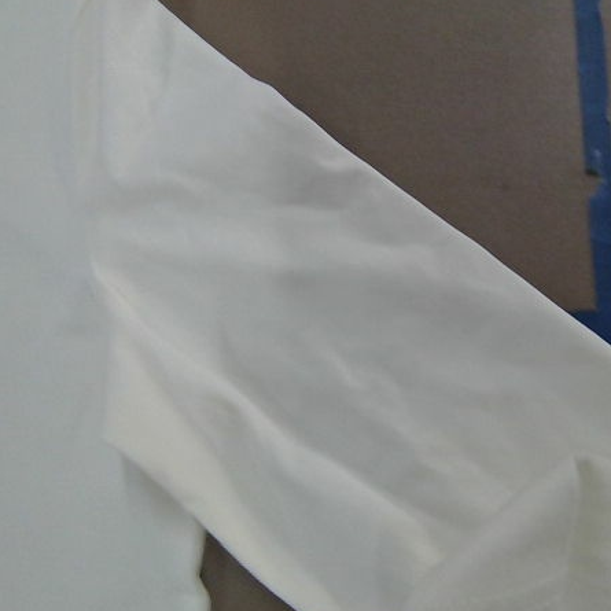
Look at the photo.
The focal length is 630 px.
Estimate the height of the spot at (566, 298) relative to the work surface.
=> Its height is 0.000 meters.
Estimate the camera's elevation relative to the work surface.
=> The camera is at 0.238 meters.
